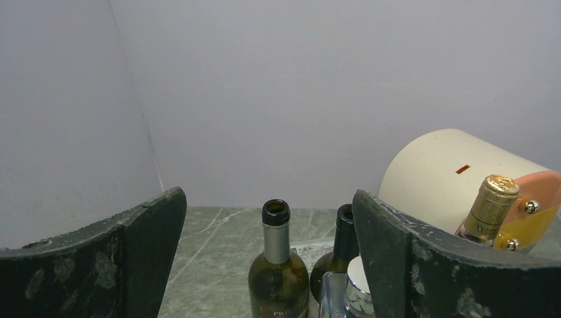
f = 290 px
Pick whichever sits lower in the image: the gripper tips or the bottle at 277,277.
the bottle at 277,277
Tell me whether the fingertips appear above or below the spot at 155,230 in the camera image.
above
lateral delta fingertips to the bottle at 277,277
right 0.3 centimeters
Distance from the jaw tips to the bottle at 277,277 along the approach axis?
1.9 centimeters
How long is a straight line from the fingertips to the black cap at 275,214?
13.6 centimeters
